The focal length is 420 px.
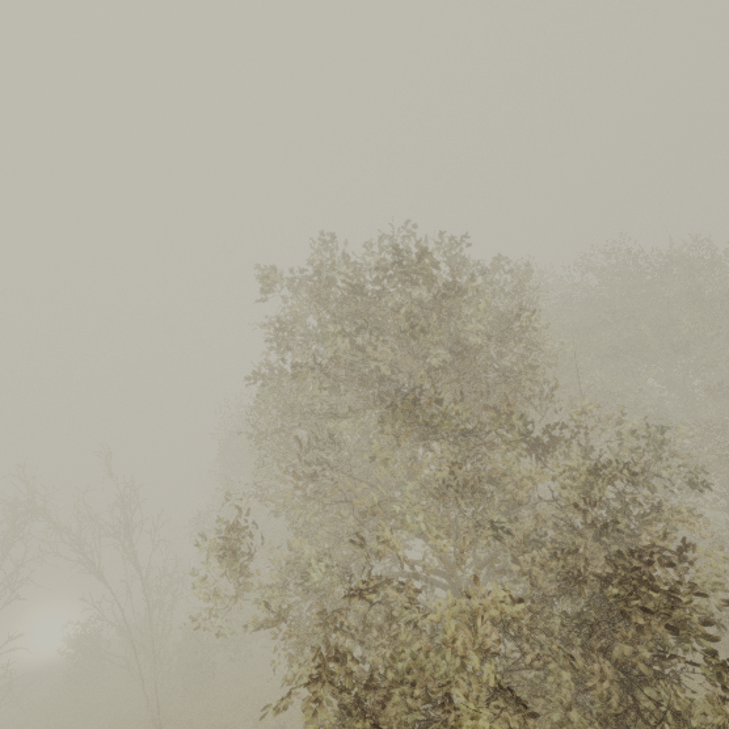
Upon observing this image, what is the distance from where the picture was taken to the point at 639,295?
18.7 metres

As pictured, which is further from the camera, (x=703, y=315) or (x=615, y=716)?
(x=703, y=315)

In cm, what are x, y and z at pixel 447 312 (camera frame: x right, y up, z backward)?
(164, 100, -833)

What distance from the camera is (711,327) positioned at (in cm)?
1708

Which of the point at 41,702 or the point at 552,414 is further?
the point at 41,702

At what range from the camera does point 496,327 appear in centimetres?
1026

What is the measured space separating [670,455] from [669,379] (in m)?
16.1

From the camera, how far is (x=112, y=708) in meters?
18.0

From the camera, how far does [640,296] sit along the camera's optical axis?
61.2 ft

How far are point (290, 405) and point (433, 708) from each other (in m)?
6.85

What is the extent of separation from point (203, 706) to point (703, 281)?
87.2 feet

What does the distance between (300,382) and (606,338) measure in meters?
15.3

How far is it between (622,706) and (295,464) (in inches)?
276

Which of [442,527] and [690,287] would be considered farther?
[690,287]

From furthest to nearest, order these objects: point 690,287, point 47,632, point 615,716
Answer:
1. point 47,632
2. point 690,287
3. point 615,716

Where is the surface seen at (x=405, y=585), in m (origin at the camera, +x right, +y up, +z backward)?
(0.49, -2.63, -4.87)

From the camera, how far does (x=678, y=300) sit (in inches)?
692

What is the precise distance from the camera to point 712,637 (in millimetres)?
4526

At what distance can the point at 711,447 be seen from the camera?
15383mm

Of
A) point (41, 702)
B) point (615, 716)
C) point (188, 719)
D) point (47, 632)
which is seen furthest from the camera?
point (47, 632)
